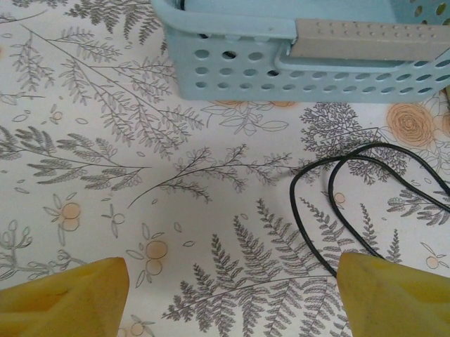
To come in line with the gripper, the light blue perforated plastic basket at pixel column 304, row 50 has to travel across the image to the left.
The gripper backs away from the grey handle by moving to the left.
